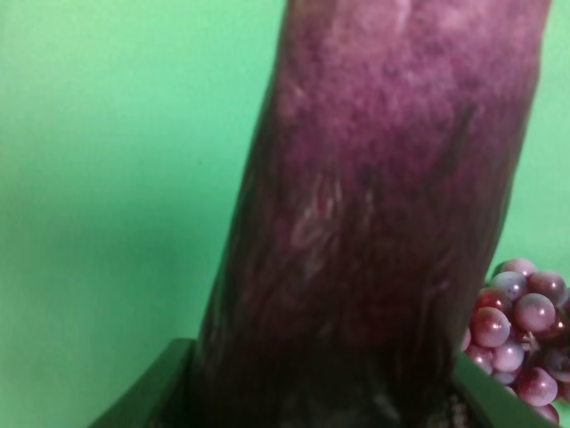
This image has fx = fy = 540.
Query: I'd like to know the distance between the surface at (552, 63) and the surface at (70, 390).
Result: 32.7 centimetres.
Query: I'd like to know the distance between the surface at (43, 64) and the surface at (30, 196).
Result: 7.0 centimetres.
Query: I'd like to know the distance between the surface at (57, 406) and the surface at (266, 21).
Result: 24.3 centimetres.
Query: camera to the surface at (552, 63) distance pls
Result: 30.6 centimetres.
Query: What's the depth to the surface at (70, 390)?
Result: 31.0 centimetres.
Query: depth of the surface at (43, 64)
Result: 28.6 centimetres.
